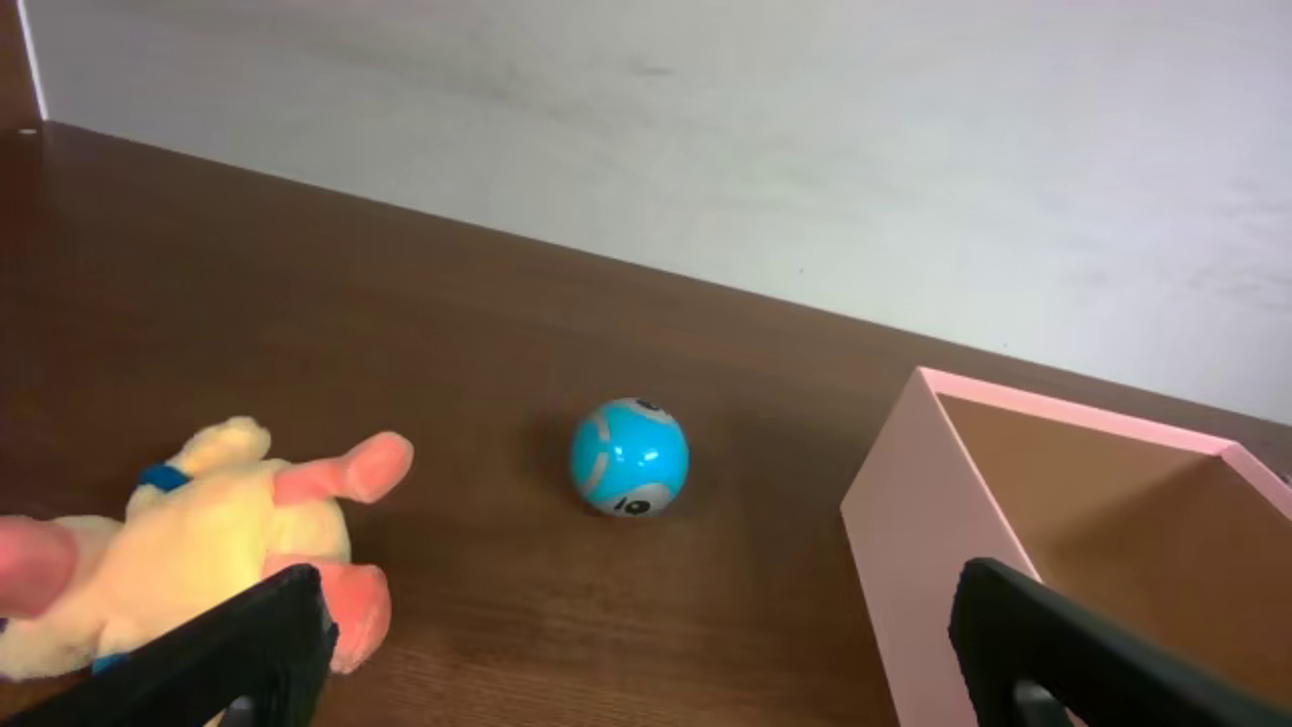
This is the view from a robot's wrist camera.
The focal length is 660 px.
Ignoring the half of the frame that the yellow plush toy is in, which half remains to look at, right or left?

Right.

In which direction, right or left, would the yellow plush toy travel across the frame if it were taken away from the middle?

Left.

